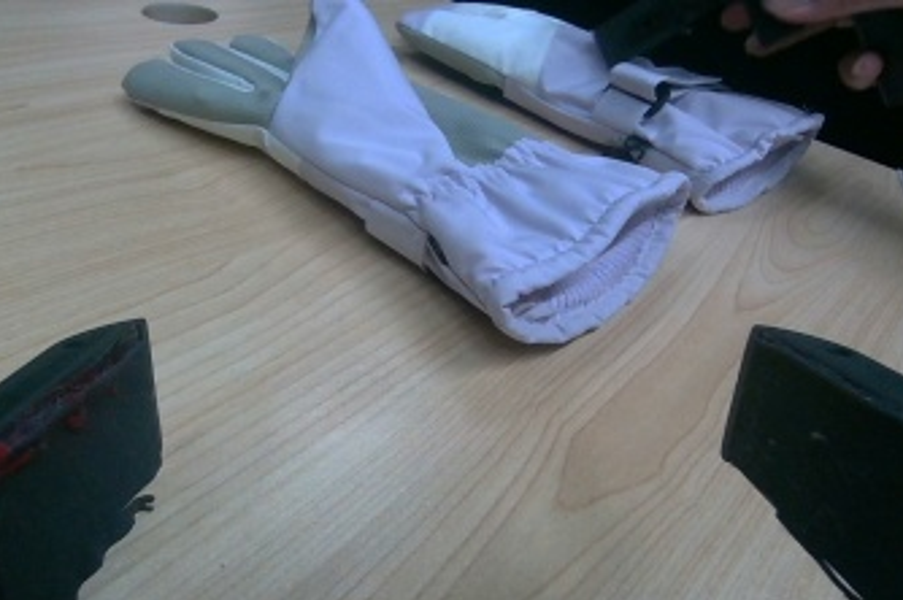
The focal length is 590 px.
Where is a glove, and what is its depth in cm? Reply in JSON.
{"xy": [650, 112], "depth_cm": 29.5}
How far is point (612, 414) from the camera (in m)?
0.171
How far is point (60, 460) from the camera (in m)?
0.066
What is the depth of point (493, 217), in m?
0.193
